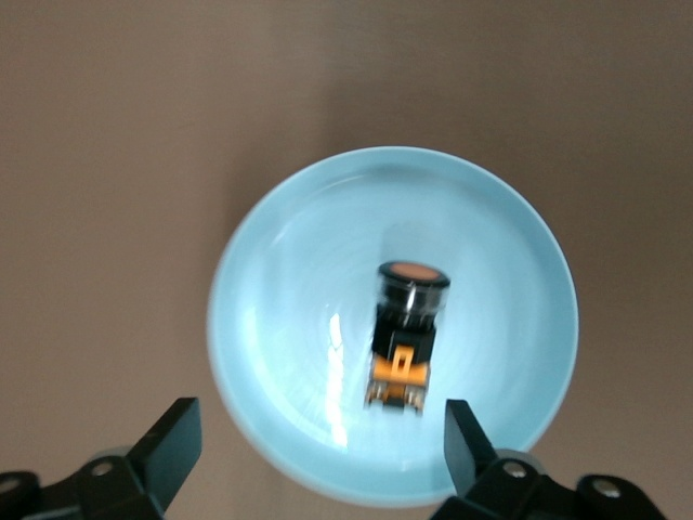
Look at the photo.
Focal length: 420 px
**Question:** How far is the round orange cap seen at (415,272) from me, looking through this camera in centimeters?
**Answer:** ~20 cm

**Question:** Need depth of the point at (482,460) from the camera. Give it in centimeters.
**Answer:** ~11 cm

**Question:** Tell me the distance from the viewpoint to the point at (554,288). Give it in centimeters.
**Answer:** ~21 cm

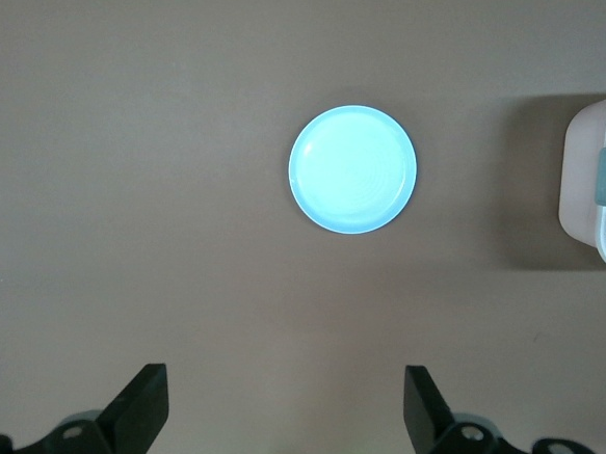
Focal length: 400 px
**Question:** How far is the blue plate seen at (318,206) from me, looking through this camera in centimeters?
**Answer:** ~61 cm

**Question:** Need depth of the point at (445,60) from the camera. Give it in centimeters.
**Answer:** ~57 cm

**Question:** Tell me the distance from the viewpoint to the point at (209,301). Give it in centimeters.
**Answer:** ~66 cm

